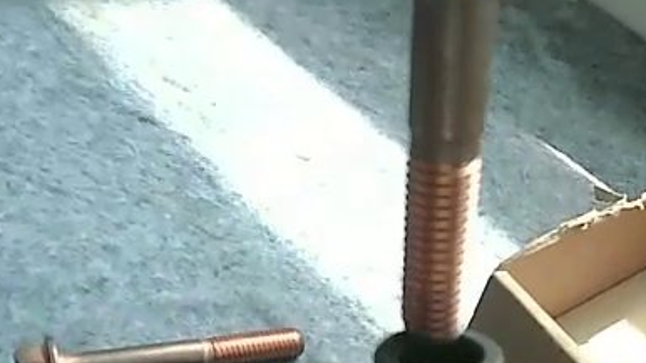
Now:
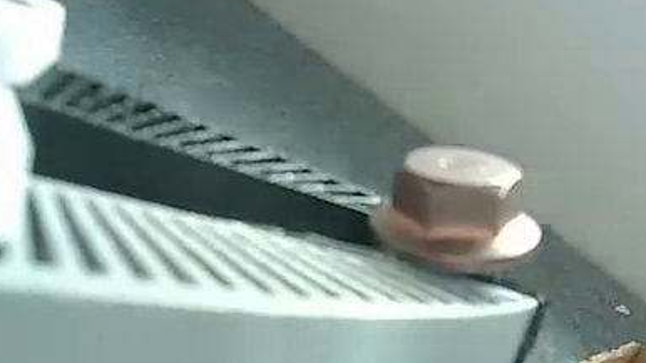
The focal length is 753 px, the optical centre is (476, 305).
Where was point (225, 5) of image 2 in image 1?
out of view
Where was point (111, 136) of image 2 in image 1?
moved
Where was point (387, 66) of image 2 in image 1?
out of view
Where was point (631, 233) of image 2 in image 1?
out of view
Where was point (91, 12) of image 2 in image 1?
out of view
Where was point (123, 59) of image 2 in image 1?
out of view
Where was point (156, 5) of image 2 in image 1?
out of view
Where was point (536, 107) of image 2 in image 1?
out of view
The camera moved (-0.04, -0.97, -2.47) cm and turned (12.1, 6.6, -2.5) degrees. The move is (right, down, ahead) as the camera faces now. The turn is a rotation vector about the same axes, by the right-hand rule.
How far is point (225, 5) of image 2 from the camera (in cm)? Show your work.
In image 1: out of view, so can't triangulate
Depth by eye ≈ 62.0 cm
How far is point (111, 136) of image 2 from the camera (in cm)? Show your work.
In image 1: it moved, so can't triangulate
Depth by eye ≈ 8.6 cm
